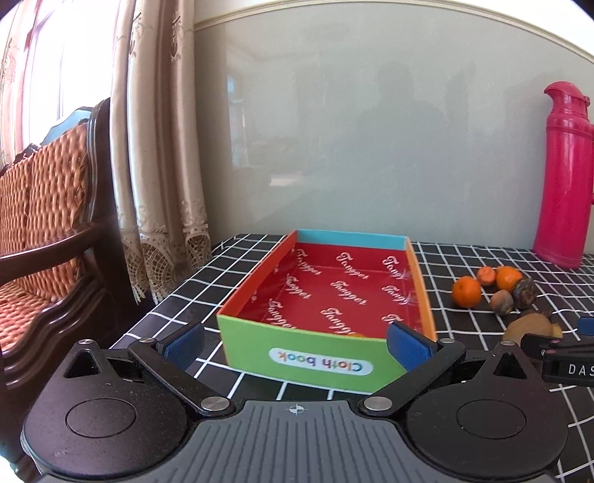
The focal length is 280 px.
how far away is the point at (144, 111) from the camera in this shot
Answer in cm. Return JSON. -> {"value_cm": 44.8}
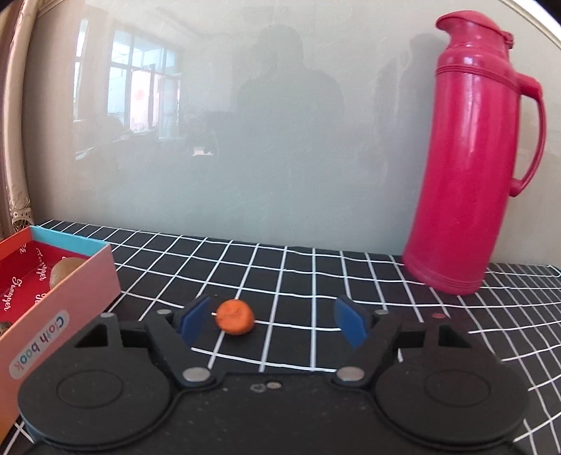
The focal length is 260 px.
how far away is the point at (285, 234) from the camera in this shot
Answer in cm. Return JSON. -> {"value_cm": 40.8}
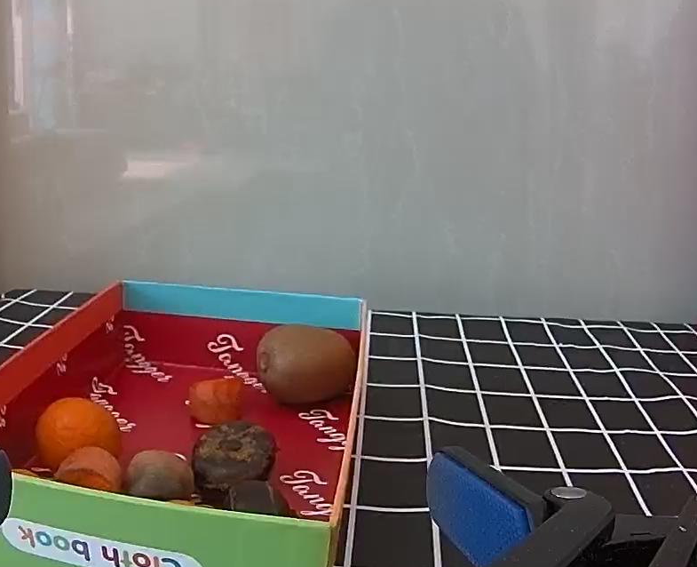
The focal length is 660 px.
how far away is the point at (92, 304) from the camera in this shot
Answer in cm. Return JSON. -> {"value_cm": 38.8}
